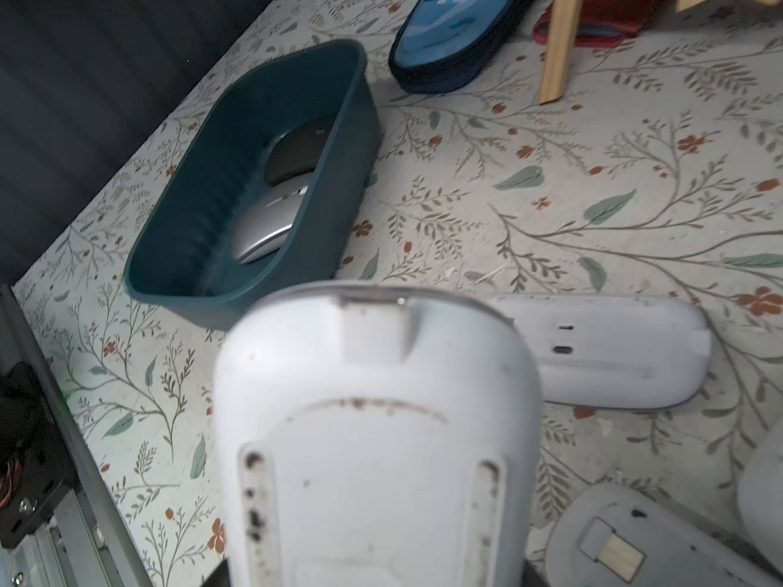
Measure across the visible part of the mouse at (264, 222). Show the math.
True size ≈ 7.7 cm
Endpoints: (244, 263), (286, 180)
Size in pixels = √((286 - 244)² + (263 - 180)²) = 93 px
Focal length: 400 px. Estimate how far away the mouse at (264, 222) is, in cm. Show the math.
Distance from the camera = focal length · true size / size in pixels = 400 · 7.7 / 93 = 33.1 cm
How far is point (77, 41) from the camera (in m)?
0.516
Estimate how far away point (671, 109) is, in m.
0.254
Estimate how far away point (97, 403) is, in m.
0.359
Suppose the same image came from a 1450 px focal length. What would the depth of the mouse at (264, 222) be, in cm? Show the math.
Distance from the camera = focal length · true size / size in pixels = 1450 · 7.7 / 93 = 120.1 cm
